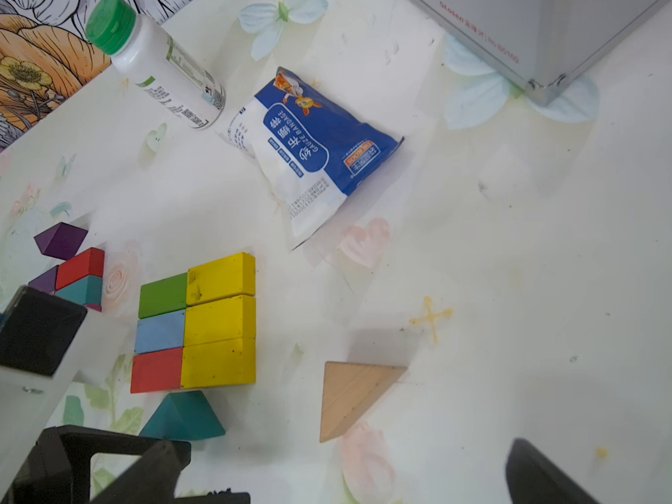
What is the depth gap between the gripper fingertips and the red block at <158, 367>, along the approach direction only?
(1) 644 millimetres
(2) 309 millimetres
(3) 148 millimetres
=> 3
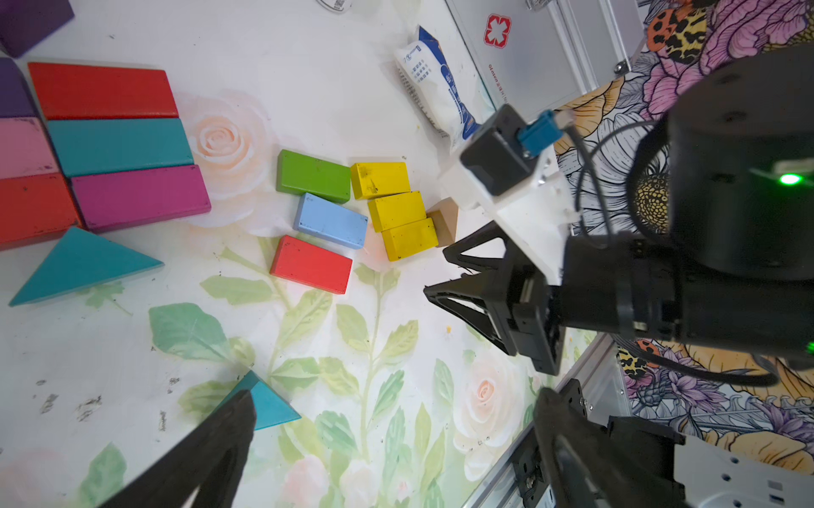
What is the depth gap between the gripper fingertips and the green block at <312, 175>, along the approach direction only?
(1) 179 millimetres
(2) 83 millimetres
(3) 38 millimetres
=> 1
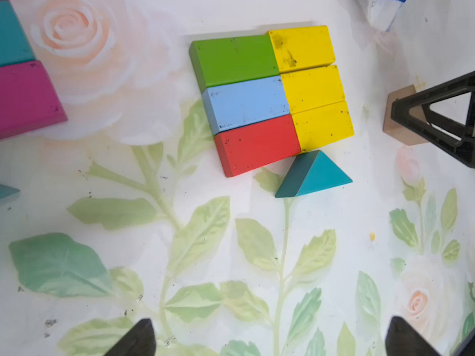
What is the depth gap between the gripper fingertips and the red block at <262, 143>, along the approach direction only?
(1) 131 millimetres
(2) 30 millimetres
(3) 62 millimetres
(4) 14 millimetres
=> 1
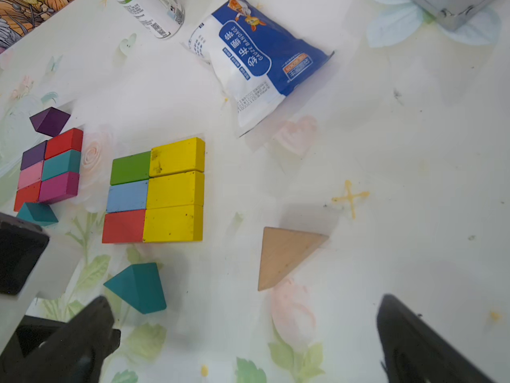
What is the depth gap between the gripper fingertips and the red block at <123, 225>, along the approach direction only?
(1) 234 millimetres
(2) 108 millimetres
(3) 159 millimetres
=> 3
